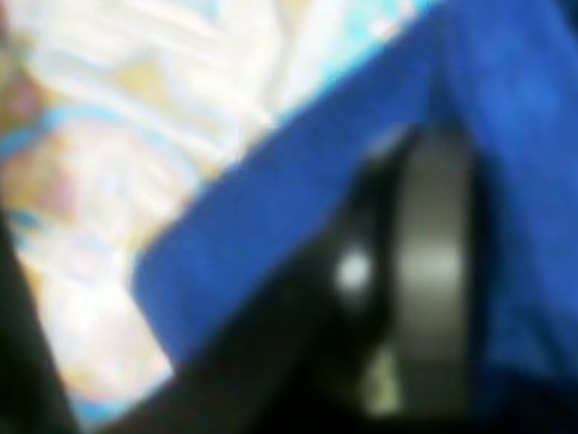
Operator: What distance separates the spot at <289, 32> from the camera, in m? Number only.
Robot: 0.210
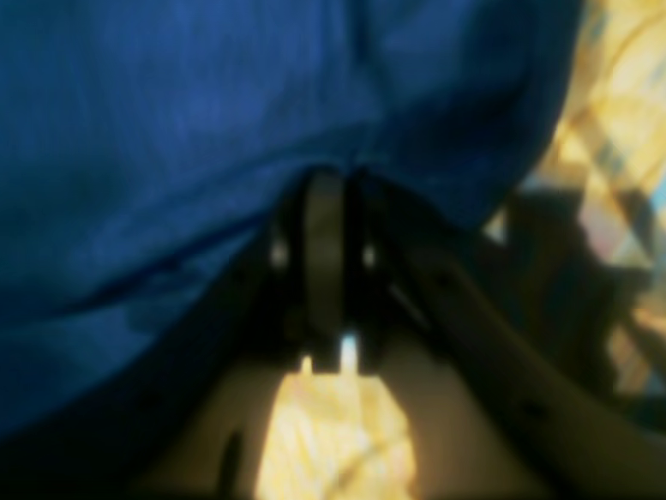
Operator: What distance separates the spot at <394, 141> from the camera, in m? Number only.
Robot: 0.145
